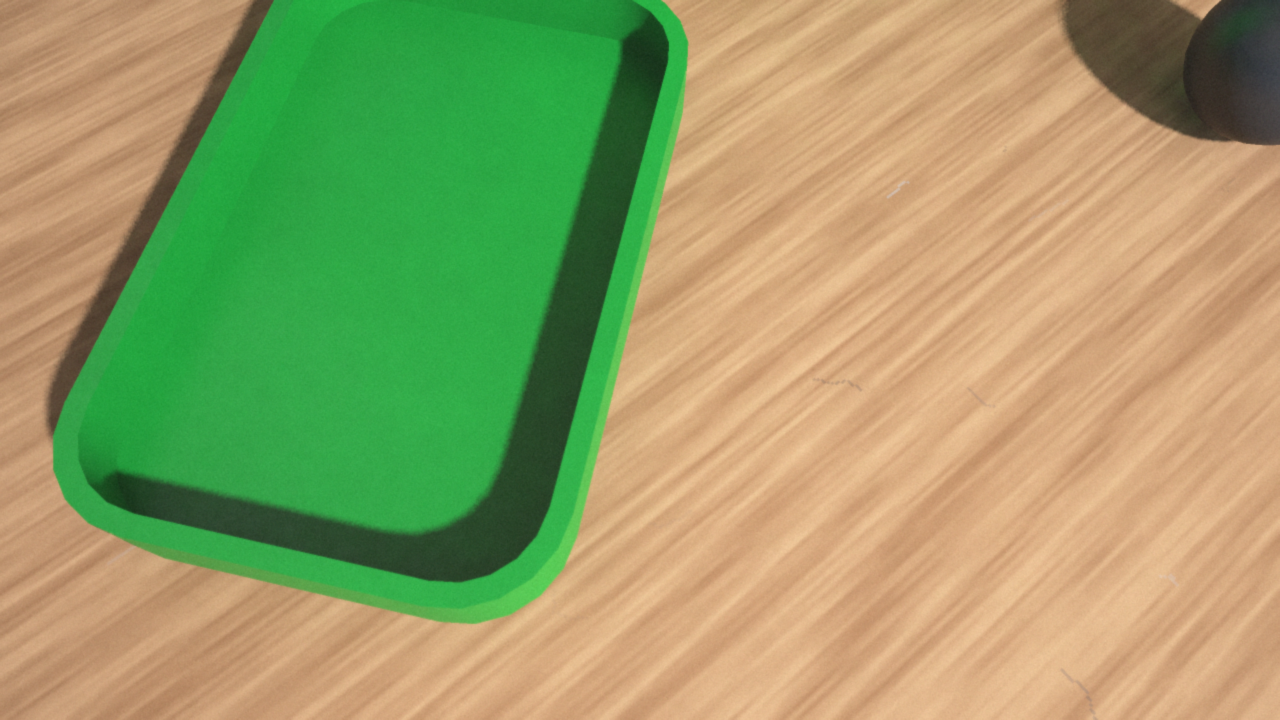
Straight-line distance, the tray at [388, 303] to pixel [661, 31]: 100 mm.
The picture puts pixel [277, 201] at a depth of 232 mm.
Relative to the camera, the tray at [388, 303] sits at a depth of 221 mm.
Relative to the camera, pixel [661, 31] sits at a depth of 240 mm.
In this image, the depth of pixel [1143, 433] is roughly 214 mm.
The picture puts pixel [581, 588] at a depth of 196 mm.
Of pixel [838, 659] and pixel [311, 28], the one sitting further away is pixel [311, 28].
